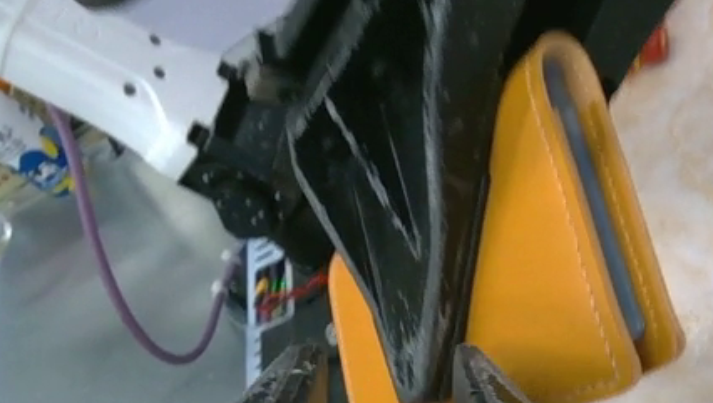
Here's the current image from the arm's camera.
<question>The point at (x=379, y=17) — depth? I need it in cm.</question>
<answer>16.9 centimeters.</answer>
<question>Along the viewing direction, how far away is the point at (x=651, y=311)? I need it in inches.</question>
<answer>5.3 inches.</answer>
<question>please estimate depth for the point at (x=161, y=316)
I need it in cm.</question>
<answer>60.4 centimeters.</answer>
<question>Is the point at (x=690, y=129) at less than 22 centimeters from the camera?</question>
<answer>No.</answer>
